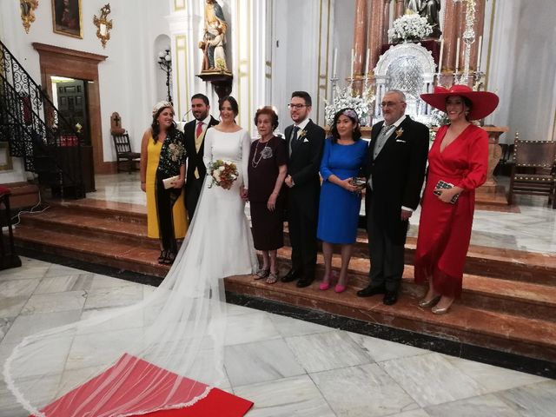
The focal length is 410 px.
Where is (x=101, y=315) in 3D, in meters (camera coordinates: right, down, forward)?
(-1.39, 0.85, 3.26)

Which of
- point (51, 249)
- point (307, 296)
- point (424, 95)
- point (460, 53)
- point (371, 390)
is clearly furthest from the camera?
point (460, 53)

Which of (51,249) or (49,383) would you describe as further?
(51,249)

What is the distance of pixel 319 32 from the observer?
1053 cm

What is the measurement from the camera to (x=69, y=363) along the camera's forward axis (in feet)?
8.46

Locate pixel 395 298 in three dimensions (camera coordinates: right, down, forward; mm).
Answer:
(905, 691, 3174)

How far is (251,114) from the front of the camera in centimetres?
793

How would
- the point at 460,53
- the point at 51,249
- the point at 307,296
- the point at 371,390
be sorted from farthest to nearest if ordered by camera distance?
the point at 460,53
the point at 51,249
the point at 307,296
the point at 371,390

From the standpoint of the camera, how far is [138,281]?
407 centimetres

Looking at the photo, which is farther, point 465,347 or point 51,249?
point 51,249

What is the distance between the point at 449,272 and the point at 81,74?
9.11 m

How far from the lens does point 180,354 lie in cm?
262

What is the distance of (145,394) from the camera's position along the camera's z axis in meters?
2.21

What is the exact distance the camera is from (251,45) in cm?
764

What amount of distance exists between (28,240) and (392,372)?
4693 mm

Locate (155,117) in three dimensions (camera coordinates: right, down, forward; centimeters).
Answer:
(-111, -82, 371)

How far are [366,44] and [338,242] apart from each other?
725 centimetres

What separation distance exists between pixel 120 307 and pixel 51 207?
137 inches

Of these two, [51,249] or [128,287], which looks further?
[51,249]

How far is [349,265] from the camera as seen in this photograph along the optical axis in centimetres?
376

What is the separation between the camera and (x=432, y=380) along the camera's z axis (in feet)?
8.02

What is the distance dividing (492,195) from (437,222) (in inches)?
170

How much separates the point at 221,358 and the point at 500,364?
1.78 meters
